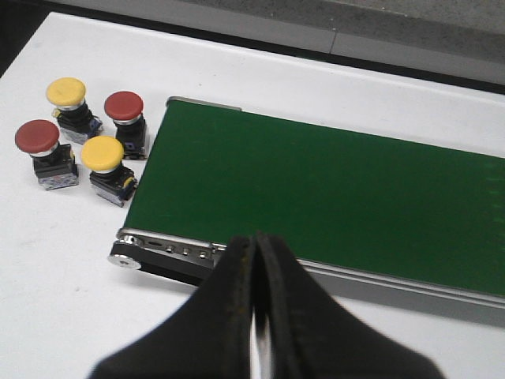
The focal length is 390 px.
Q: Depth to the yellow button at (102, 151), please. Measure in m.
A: 0.356 metres
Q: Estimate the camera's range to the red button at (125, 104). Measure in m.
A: 0.388 metres
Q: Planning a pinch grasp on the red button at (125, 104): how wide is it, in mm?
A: 37 millimetres
